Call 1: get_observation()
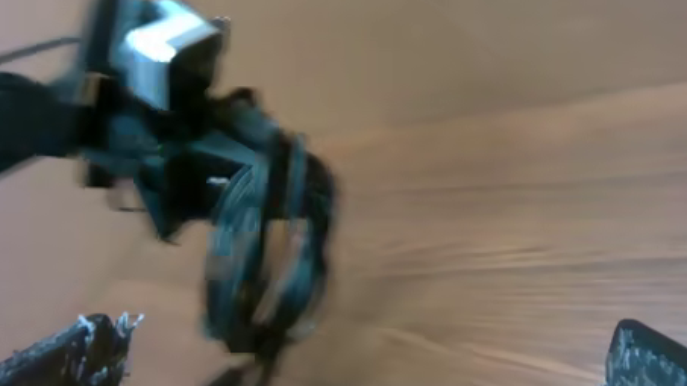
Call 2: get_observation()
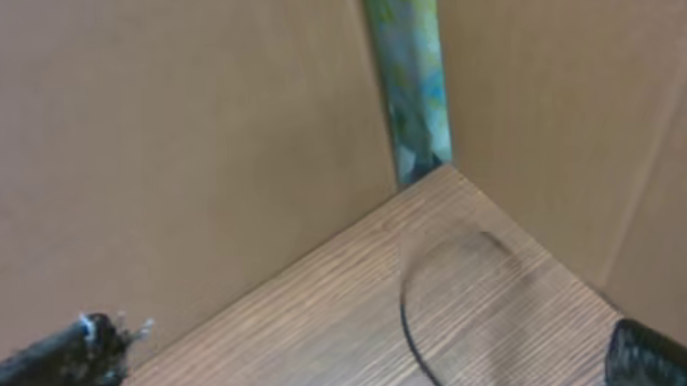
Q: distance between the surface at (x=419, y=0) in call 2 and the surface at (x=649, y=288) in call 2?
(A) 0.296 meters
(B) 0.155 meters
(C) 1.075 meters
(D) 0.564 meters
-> (A) 0.296 meters
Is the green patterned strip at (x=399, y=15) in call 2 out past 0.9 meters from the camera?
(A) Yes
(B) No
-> (B) No
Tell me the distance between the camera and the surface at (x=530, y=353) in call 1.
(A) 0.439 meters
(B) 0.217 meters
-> (A) 0.439 meters
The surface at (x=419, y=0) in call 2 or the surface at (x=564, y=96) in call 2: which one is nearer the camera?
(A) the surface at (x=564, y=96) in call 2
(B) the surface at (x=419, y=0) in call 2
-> (A) the surface at (x=564, y=96) in call 2
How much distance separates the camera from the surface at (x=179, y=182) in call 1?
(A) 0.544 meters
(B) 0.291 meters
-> (B) 0.291 meters
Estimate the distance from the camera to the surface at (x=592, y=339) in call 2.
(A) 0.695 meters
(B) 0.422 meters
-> (B) 0.422 meters
